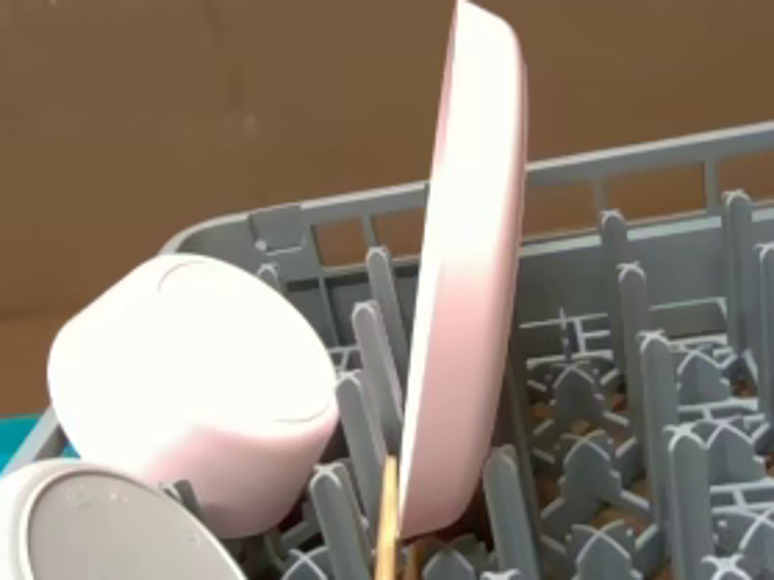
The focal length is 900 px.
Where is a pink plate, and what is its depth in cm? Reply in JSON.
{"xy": [453, 356], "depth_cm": 23.5}
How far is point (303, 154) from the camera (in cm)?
60.9
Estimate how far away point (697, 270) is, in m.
0.439
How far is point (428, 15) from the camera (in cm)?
55.8
